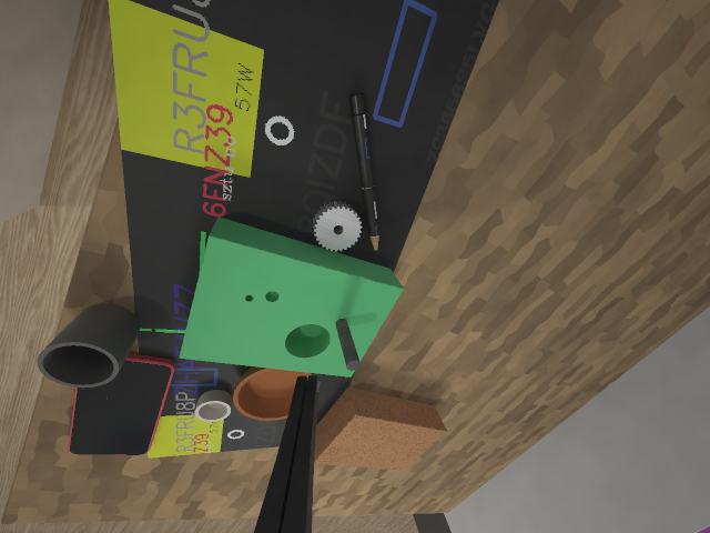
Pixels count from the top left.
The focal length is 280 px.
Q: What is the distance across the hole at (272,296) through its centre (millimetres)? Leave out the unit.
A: 11
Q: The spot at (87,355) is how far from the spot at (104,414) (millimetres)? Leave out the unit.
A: 95
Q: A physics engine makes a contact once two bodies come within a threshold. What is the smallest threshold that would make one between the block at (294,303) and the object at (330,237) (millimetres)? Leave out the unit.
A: 6
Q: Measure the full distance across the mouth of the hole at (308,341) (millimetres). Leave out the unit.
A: 41
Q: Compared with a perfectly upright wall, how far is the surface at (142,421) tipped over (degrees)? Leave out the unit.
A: 90
